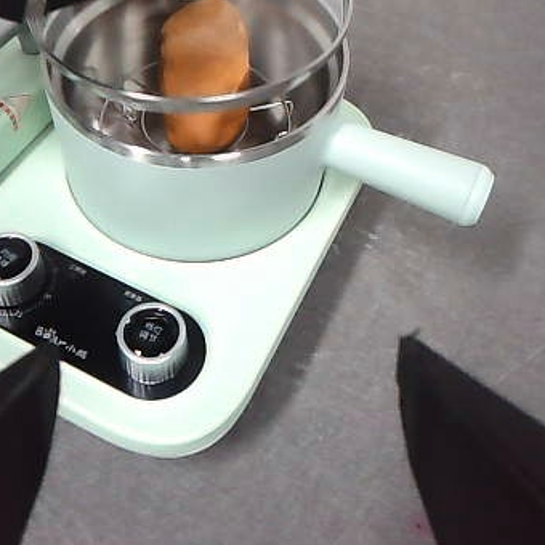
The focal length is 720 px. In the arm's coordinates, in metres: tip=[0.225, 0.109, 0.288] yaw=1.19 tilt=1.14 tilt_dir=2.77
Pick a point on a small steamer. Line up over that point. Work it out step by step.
Small steamer: pixel (191, 185)
Spot straight below the gripper: below the picture
Error right in the picture ≈ -0.020 m
Error up in the picture ≈ 0.170 m
Picture right, in the arm's axes = (cos(yaw), sin(yaw)) = (cos(1.19), sin(1.19)) = (0.372, 0.928)
Picture up, in the arm's axes = (-sin(yaw), cos(yaw)) = (-0.928, 0.372)
Move = error right · picture right + error up · picture up = -0.020 · (0.372, 0.928) + 0.170 · (-0.928, 0.372) = (-0.165, 0.045) m
New position = tip + move = (0.225, 0.109) + (-0.165, 0.045) = (0.060, 0.154) m
Distance to move = √((-0.165)² + 0.045²) = 0.171 m
Lined up before the move (within 0.02 m)? 0.171 ≥ 0.02, so no
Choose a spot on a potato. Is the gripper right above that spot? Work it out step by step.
Potato: pixel (202, 72)
Spot straight below the gripper: below the picture
Error right in the picture ≈ -0.015 m
Error up in the picture ≈ 0.230 m
Picture right, in the arm's axes = (cos(yaw), sin(yaw)) = (cos(1.19), sin(1.19)) = (0.372, 0.928)
Picture up, in the arm's axes = (-sin(yaw), cos(yaw)) = (-0.928, 0.372)
Move = error right · picture right + error up · picture up = -0.015 · (0.372, 0.928) + 0.230 · (-0.928, 0.372) = (-0.219, 0.072) m
New position = tip + move = (0.225, 0.109) + (-0.219, 0.072) = (0.006, 0.181) m
Distance to move = √((-0.219)² + 0.072²) = 0.231 m
Lined up (within 0.02 m)? 0.231 ≥ 0.02, so no
